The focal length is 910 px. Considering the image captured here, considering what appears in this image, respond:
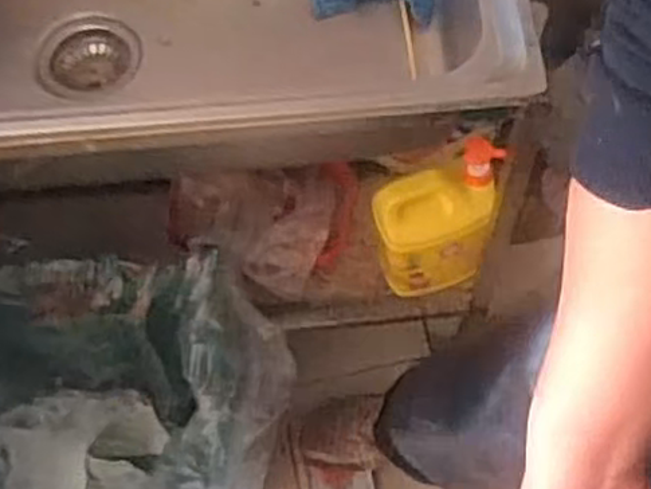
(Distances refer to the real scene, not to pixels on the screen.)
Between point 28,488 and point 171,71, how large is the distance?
51.4 centimetres

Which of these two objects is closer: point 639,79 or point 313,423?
point 639,79

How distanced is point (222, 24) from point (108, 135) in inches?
12.33

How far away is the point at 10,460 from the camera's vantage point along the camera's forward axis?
1.132 m

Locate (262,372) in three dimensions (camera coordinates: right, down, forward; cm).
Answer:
(-6.7, 14.2, 103.5)

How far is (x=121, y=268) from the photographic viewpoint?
1.042 metres

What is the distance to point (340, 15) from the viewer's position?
1.027 m

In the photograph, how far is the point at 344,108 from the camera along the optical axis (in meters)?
0.767

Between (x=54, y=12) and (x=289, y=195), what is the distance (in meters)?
0.340

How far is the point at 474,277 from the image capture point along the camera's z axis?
117.7 cm

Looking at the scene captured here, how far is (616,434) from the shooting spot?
1.463 feet

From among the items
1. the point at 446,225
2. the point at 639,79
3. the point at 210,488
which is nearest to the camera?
the point at 639,79

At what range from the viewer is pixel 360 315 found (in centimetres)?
122.4

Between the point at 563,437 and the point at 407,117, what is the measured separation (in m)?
0.374

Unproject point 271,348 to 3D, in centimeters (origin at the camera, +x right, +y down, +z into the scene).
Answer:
(-5.8, 11.7, 104.8)

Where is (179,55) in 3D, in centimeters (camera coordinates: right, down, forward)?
(-16.0, -21.0, 103.5)

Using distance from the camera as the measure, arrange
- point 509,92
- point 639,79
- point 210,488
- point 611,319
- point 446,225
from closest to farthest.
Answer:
1. point 639,79
2. point 611,319
3. point 509,92
4. point 210,488
5. point 446,225

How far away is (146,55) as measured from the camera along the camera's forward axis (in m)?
1.038

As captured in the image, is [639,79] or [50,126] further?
[50,126]

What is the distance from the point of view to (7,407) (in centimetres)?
114.6

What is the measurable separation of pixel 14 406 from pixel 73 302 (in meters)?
0.178

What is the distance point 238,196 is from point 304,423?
0.410 m

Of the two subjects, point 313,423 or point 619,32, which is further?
point 313,423
